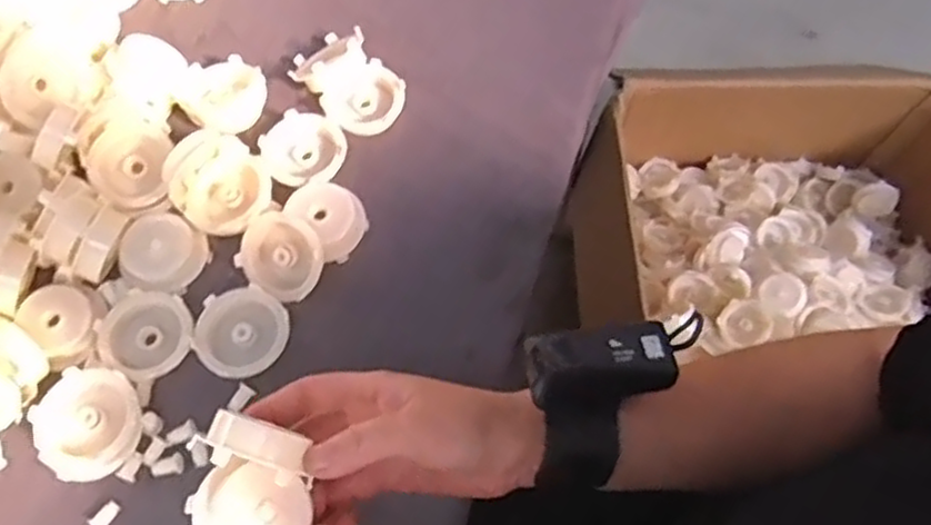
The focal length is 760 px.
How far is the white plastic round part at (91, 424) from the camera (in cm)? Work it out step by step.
Edges: (27, 420), (141, 420)
Actual span ≈ 6.3 cm
Span in the image = 141 − 27 = 114 px
Distance from the camera = focal length × actual span / span in the image = 760 × 6.3 / 114 = 42.0 cm
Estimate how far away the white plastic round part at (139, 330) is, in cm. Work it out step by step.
Edges: (97, 335), (191, 335)
Actual span ≈ 5.6 cm
Span in the image = 191 − 97 = 94 px
Distance from the camera = focal length × actual span / span in the image = 760 × 5.6 / 94 = 45.3 cm
